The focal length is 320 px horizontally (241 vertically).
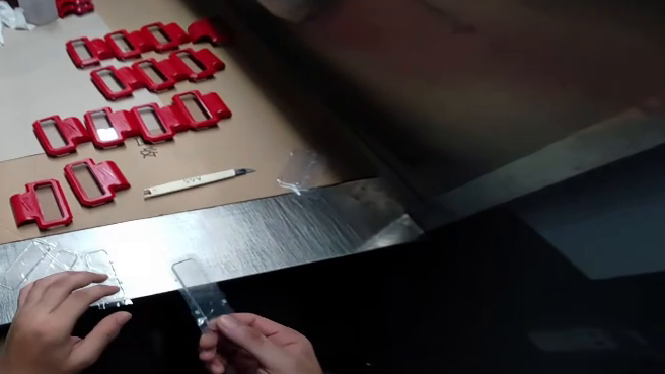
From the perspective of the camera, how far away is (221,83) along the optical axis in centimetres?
57.7

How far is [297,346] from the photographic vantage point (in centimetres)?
27.8

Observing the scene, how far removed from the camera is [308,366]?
9.94 inches

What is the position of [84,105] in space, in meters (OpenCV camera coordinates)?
(-0.329, -0.192, 0.442)

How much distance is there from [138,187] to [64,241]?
13.7 cm

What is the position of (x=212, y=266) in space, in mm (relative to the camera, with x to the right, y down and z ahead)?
(-104, 109, 355)

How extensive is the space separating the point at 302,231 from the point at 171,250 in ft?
0.523

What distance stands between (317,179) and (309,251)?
5.17 inches

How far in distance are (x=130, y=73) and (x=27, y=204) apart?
13.70 inches

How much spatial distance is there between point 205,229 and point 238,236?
3.9 centimetres

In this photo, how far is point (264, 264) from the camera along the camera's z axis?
387 mm

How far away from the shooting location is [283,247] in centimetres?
41.4

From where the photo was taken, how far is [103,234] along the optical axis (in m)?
0.321

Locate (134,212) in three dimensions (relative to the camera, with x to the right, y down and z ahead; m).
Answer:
(-0.203, 0.025, 0.358)

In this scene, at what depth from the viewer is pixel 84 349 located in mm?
185

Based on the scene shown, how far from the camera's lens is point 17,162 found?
1.083 feet

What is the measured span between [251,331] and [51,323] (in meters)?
0.159

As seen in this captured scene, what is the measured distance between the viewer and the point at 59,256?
275 mm

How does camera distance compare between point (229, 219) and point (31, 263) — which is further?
point (229, 219)
